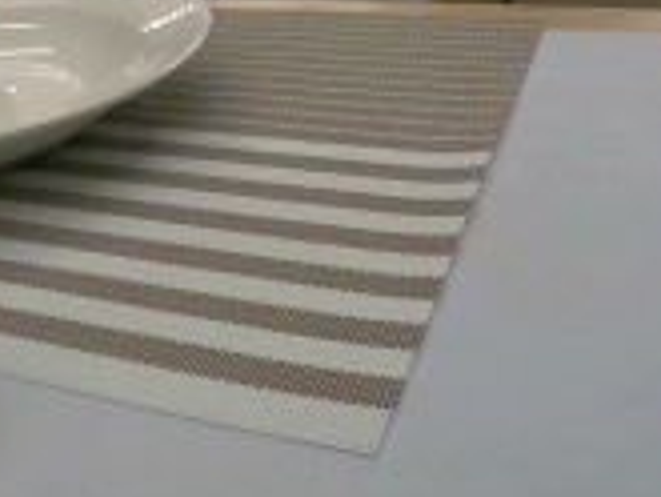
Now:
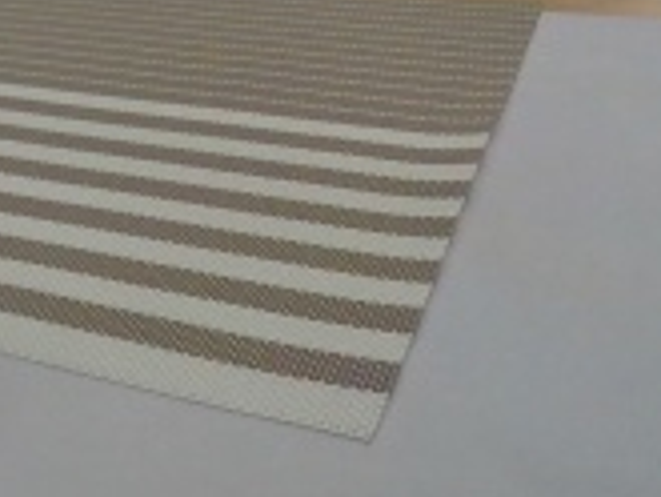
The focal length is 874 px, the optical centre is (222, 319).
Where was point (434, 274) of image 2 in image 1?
[437, 290]
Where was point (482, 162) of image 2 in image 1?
[486, 179]
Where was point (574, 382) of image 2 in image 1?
[577, 394]
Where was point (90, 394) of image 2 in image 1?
[101, 415]
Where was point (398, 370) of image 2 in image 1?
[402, 386]
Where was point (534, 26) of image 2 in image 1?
[537, 43]
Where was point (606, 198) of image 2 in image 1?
[608, 212]
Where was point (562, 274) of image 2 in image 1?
[565, 288]
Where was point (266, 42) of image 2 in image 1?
[272, 67]
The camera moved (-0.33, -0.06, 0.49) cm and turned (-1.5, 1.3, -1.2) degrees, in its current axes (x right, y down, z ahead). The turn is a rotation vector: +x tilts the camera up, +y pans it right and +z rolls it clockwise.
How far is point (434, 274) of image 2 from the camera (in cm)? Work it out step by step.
In image 1: (437, 290)
Lens distortion: small
With the camera's turn undone = (437, 290) rotated by (1.5, -1.3, 1.2) degrees = (417, 272)
Disparity in x = 417 − 434 = -17 px
Pixels from centre = 417 − 222 = 195 px
Depth = (focal length × move right − pixels from centre × move ahead) ÷ disparity = (874 × (-0.33) − 195 × 0.49) ÷ (-17) = (-288.42 − 95.55) ÷ (-17) = -383.97 ÷ (-17) = 22.6 cm
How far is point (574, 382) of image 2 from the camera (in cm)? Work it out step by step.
In image 1: (577, 394)
Lens distortion: small
With the camera's turn undone = (577, 394) rotated by (1.5, -1.3, 1.2) degrees = (552, 378)
Disparity in x = 552 − 574 = -22 px
Pixels from centre = 552 − 222 = 330 px
Depth = (focal length × move right − pixels from centre × move ahead) ÷ disparity = (874 × (-0.33) − 330 × 0.49) ÷ (-22) = (-288.42 − 161.7) ÷ (-22) = -450.12 ÷ (-22) = 20.5 cm
